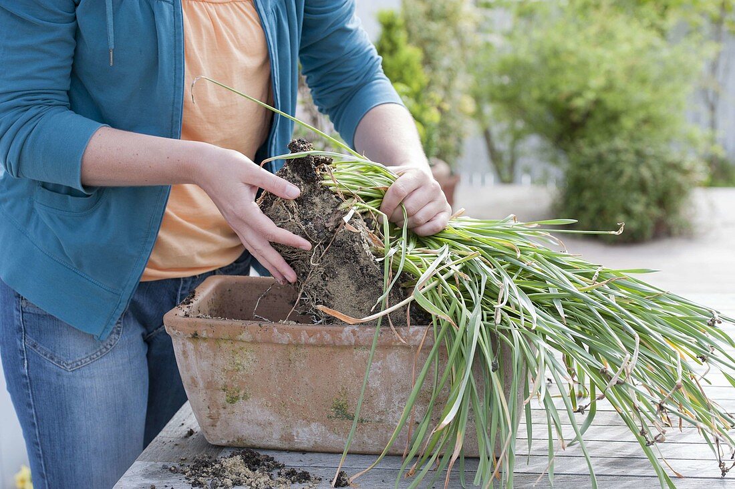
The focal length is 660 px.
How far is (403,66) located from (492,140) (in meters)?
4.18

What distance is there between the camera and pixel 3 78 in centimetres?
105

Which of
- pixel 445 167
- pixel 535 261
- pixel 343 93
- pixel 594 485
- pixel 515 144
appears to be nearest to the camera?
pixel 594 485

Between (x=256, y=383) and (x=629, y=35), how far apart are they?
6.52 metres

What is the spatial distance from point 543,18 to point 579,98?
5.27 feet

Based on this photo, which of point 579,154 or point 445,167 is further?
point 579,154

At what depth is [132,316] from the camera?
1.30 m

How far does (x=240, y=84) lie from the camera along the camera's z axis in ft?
4.11

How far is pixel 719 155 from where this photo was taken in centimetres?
866

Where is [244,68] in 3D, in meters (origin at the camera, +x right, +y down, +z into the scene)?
(-0.23, -0.33, 1.25)

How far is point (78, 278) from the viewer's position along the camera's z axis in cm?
120

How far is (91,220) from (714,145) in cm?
820

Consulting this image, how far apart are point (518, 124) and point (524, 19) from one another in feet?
5.33

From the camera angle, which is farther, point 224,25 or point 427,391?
point 224,25

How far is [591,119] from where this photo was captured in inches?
255

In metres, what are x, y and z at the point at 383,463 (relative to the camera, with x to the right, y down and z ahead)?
(0.02, 0.33, 0.98)

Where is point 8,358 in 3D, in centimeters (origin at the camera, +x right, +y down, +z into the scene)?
(-68, 22, 124)

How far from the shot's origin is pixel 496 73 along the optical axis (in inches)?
268

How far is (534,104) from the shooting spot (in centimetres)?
659

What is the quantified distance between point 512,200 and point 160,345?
18.9ft

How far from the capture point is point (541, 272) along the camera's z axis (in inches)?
39.3

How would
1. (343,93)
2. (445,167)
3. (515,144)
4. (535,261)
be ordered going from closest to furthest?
(535,261) → (343,93) → (445,167) → (515,144)
